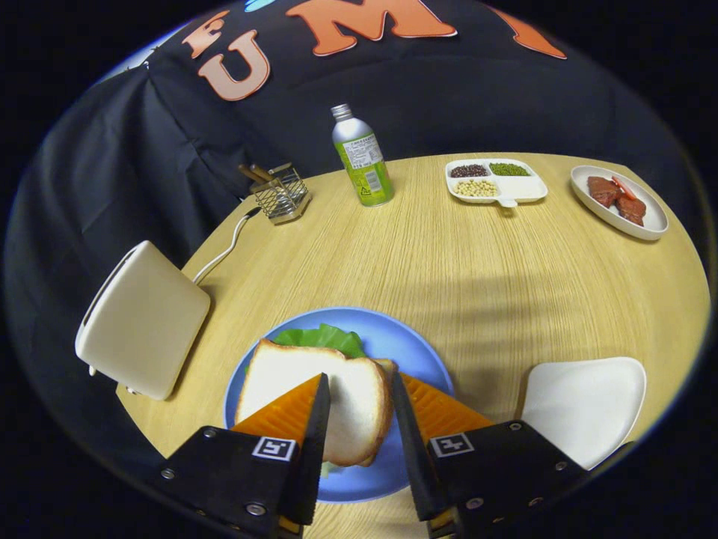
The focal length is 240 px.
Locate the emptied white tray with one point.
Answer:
[584, 409]

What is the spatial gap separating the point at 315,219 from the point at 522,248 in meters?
0.35

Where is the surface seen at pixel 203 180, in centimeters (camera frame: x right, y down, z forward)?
(-64.9, -43.5, 81.9)

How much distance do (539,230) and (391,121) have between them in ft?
1.64

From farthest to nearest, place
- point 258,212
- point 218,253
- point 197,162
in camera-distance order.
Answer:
point 197,162
point 258,212
point 218,253

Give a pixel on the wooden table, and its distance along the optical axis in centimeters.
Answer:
(443,255), 27.5 centimeters

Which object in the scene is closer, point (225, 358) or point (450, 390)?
point (450, 390)

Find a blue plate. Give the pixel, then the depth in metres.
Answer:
(413, 352), 0.175 metres

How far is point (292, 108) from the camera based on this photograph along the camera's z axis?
0.57 metres

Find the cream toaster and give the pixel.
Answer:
(143, 329)

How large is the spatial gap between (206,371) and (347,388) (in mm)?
238

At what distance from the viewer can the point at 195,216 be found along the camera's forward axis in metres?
0.85

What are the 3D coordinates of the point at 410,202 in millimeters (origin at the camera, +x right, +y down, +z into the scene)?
(85, -126, 382)

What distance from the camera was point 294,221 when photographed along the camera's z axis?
471 mm

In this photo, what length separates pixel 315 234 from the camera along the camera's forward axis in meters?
0.41

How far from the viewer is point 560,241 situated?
22.3 cm

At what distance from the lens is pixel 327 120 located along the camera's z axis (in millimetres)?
584

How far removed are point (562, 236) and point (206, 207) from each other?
3.758 ft

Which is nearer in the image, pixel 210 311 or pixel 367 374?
pixel 367 374

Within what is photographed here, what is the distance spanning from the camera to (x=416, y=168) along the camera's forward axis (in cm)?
48.4

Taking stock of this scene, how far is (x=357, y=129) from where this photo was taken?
0.30 m
